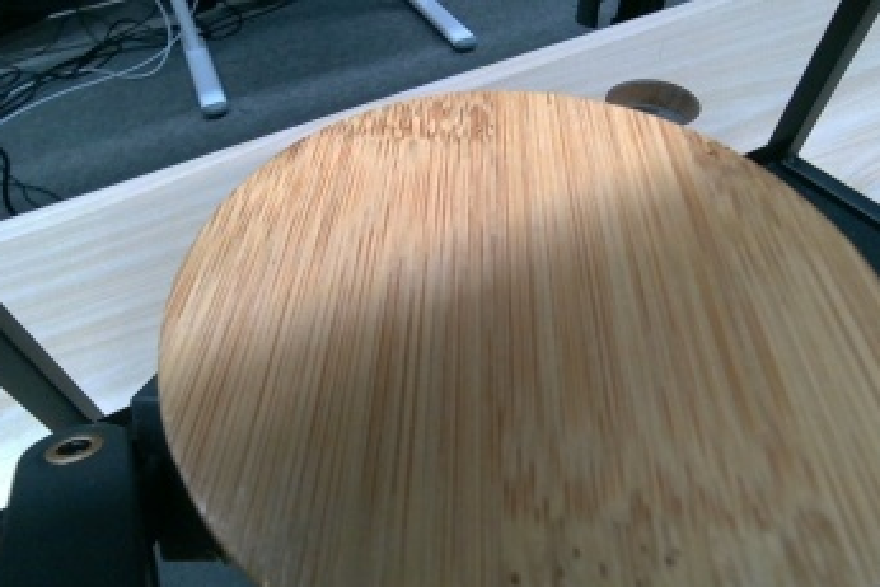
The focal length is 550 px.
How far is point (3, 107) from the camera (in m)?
1.53
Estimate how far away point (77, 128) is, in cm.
144.4
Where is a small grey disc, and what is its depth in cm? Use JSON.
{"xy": [660, 97], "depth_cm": 32.1}
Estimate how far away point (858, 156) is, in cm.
26.5
